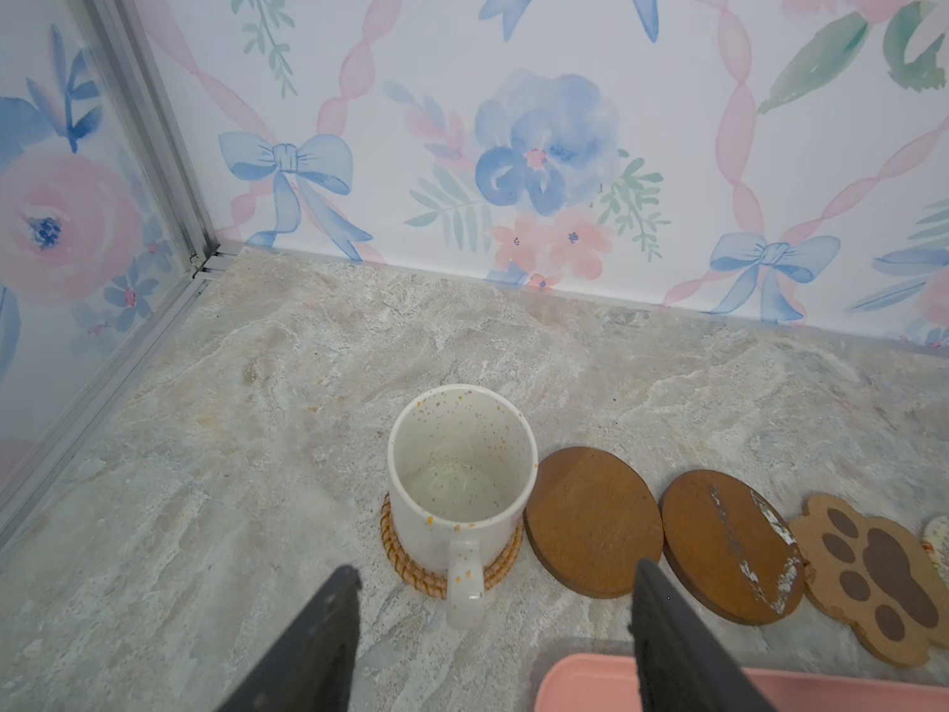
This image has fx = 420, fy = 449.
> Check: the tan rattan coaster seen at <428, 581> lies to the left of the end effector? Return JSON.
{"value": true}
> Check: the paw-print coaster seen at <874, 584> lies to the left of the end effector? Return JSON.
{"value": false}
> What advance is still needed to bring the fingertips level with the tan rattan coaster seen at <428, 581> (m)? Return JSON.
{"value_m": 0.126}
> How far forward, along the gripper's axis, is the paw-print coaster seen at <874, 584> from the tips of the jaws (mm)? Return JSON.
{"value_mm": 150}
